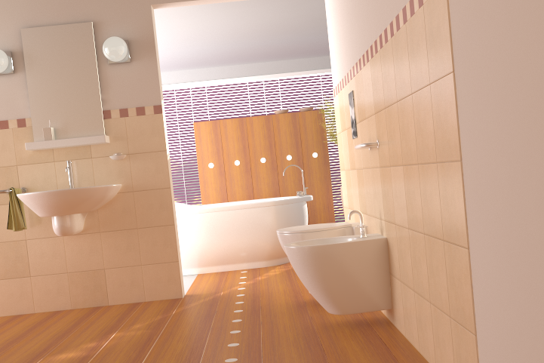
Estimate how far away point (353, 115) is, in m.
4.031
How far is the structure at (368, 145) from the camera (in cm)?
344.3
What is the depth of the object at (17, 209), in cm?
461.6
